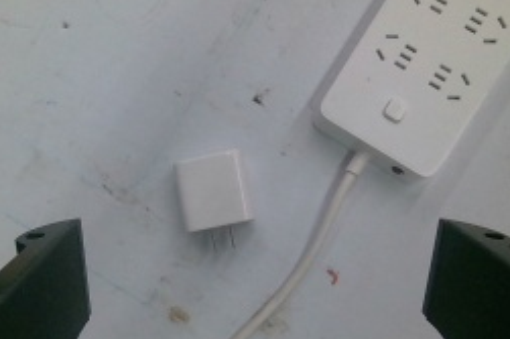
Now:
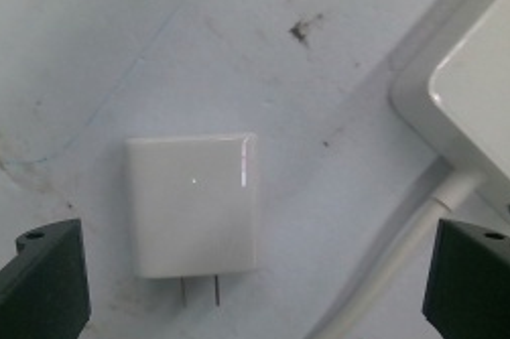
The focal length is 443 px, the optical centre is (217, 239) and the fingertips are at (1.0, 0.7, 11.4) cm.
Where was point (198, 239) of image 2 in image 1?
[216, 208]
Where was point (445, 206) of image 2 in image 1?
[354, 173]
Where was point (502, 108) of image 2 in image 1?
[363, 115]
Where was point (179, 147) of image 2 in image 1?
[201, 162]
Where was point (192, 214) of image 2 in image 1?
[211, 195]
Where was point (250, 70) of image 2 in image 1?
[235, 122]
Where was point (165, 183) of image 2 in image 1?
[196, 181]
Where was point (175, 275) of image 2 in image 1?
[205, 228]
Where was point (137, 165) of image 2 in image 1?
[180, 176]
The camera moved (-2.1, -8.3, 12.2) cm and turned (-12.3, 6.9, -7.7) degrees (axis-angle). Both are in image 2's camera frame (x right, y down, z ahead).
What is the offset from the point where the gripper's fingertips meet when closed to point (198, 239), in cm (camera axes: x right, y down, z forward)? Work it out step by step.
In image 1: (216, 208)
Lens distortion: small
Without the rotation = (216, 208) rotated by (12.3, -6.9, 7.7) degrees = (172, 105)
Parallax in y = 105 - 239 = -134 px
Pixels from centre = 105 - 239 = -134 px
Depth = (focal length * move down - pixels from centre * move ahead) / parallax = (443 * (-8.3) - (-134) * 12.2) / (-134) = (-3676.9 - (-1634.8)) / (-134) = -2042.1 / (-134) = 15.2 cm
Right of the camera = (x - centre x) * depth / focal length = (198 - 217) * 15.2 / 443 = -0.7 cm
Down from the camera = (y - centre y) * depth / focal length = (239 - 239) * 15.2 / 443 = 0.0 cm
Offset = (right, down, depth) - fingertips = (-0.7, 0.0, 15.2) - (1.0, 0.7, 11.4) = (-1.7, -0.7, 3.8) cm
Between the fingers? no
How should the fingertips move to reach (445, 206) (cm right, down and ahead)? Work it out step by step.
In image 1: (354, 173)
Lens distortion: small
Without the rotation = (354, 173) rotated by (12.3, -6.9, 7.7) degrees = (317, 91)
Parallax in x = 317 - 445 = -128 px
Pixels from centre = 317 - 217 = 100 px
Depth = (focal length * move right - pixels from centre * move ahead) / parallax = (443 * (-2.1) - 100 * 12.2) / (-128) = (-930.3 - 1220) / (-128) = -2150.3 / (-128) = 16.8 cm
Right of the camera = (x - centre x) * depth / focal length = (445 - 217) * 16.8 / 443 = 8.6 cm
Down from the camera = (y - centre y) * depth / focal length = (206 - 239) * 16.8 / 443 = -1.3 cm
Offset = (right, down, depth) - fingertips = (8.6, -1.3, 16.8) - (1.0, 0.7, 11.4) = (7.6, -2.0, 5.4) cm
Between the fingers? no
